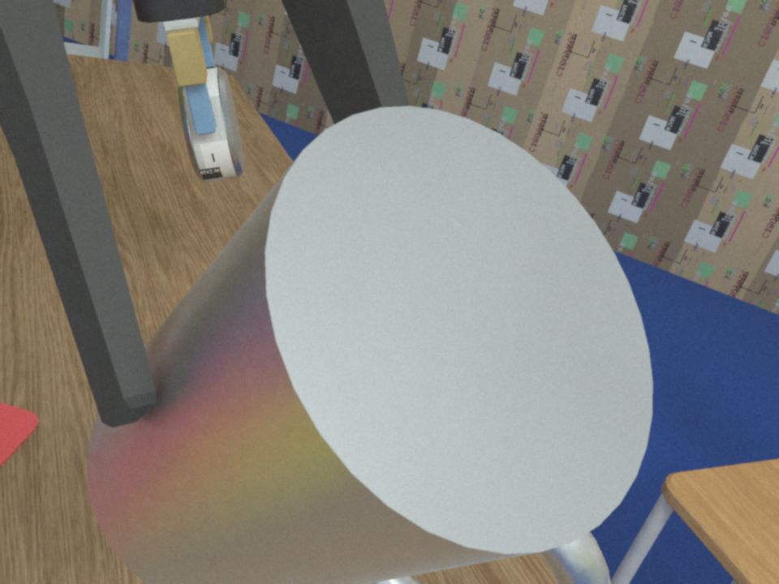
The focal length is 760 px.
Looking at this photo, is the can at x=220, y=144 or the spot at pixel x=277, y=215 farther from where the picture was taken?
can at x=220, y=144
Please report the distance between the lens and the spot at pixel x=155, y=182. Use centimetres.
100.8
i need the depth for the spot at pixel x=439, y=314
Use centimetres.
11.4
